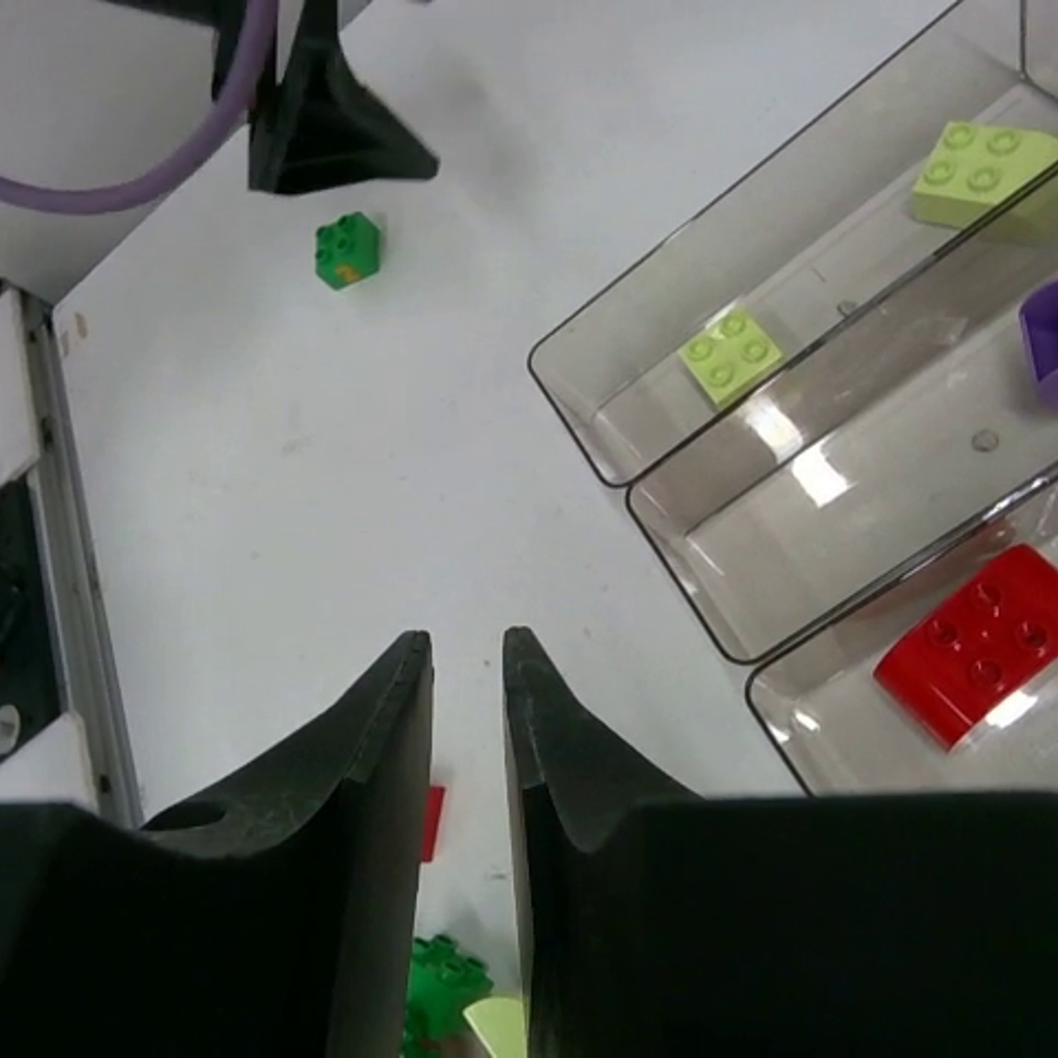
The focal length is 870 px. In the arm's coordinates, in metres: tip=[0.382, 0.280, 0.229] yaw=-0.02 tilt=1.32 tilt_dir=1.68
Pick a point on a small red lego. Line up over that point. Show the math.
Small red lego: at (1010, 622)
Where the gripper would land: (744, 789)
Error right in the image ≈ 0.092 m
Error up in the image ≈ 0.035 m
Image right, in the arm's axes = (cos(yaw), sin(yaw)) = (cos(-0.02), sin(-0.02)) = (1.000, -0.020)
Image up, in the arm's axes = (-sin(yaw), cos(yaw)) = (0.020, 1.000)
Move = error right × image right + error up × image up = 0.092 × (1.000, -0.020) + 0.035 × (0.020, 1.000) = (0.093, 0.033) m
Goal = tip + move = (0.382, 0.280) + (0.093, 0.033) = (0.475, 0.313) m
Distance to move = √(0.093² + 0.033²) = 0.099 m
Lined up to begin with (within 0.02 m)? 0.099 ≥ 0.02, so no
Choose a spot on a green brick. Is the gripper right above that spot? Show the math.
Green brick: at (981, 164)
Where the gripper would land: (744, 789)
Error right in the image ≈ 0.123 m
Error up in the image ≈ 0.212 m
Image right, in the arm's axes = (cos(yaw), sin(yaw)) = (cos(-0.02), sin(-0.02)) = (1.000, -0.020)
Image up, in the arm's axes = (-sin(yaw), cos(yaw)) = (0.020, 1.000)
Move = error right × image right + error up × image up = 0.123 × (1.000, -0.020) + 0.212 × (0.020, 1.000) = (0.127, 0.210) m
Goal = tip + move = (0.382, 0.280) + (0.127, 0.210) = (0.509, 0.490) m
Distance to move = √(0.127² + 0.210²) = 0.245 m
Lined up (within 0.02 m)? 0.245 ≥ 0.02, so no
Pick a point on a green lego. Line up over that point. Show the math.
Green lego: at (349, 243)
Where the gripper would land: (744, 789)
Error right in the image ≈ -0.176 m
Error up in the image ≈ 0.305 m
Image right, in the arm's axes = (cos(yaw), sin(yaw)) = (cos(-0.02), sin(-0.02)) = (1.000, -0.020)
Image up, in the arm's axes = (-sin(yaw), cos(yaw)) = (0.020, 1.000)
Move = error right × image right + error up × image up = -0.176 × (1.000, -0.020) + 0.305 × (0.020, 1.000) = (-0.170, 0.309) m
Goal = tip + move = (0.382, 0.280) + (-0.170, 0.309) = (0.212, 0.589) m
Distance to move = √((-0.170)² + 0.309²) = 0.353 m
Lined up to begin with (within 0.02 m)? 0.353 ≥ 0.02, so no
